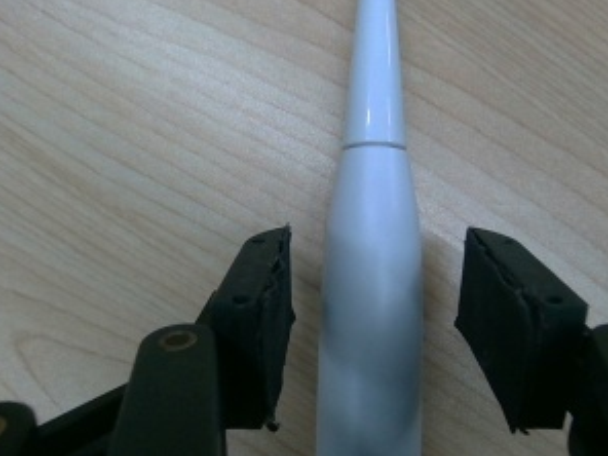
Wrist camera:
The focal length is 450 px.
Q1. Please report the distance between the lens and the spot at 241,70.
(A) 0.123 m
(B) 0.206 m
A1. A

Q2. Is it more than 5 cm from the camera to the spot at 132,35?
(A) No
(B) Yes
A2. B

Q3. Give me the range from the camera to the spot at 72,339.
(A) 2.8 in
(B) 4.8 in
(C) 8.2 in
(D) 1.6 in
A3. B

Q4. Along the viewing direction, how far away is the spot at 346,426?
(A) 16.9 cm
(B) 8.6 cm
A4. B

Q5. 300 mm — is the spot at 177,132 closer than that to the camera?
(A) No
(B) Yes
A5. B

